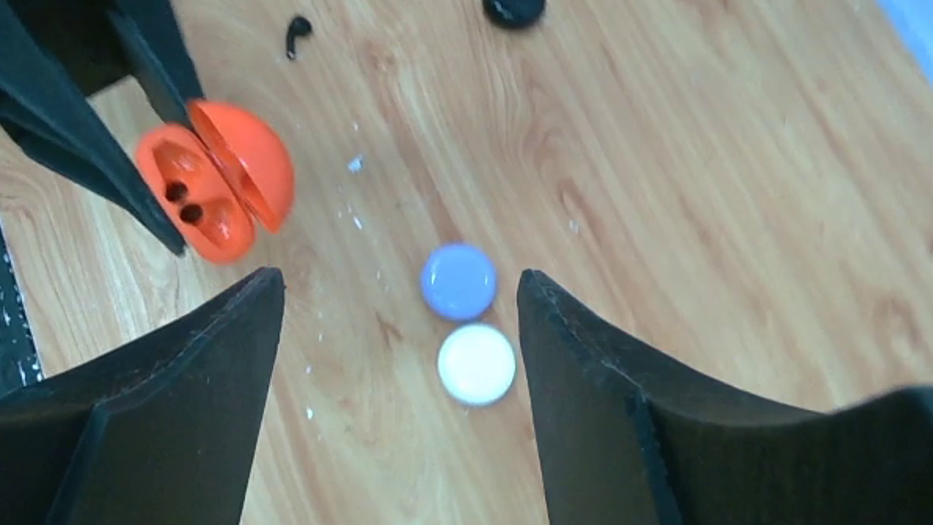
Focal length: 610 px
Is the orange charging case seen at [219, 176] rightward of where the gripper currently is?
No.
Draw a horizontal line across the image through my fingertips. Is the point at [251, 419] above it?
No.
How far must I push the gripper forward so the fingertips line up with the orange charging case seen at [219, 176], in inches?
2 in.
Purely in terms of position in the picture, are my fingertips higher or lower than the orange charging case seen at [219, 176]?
Lower.
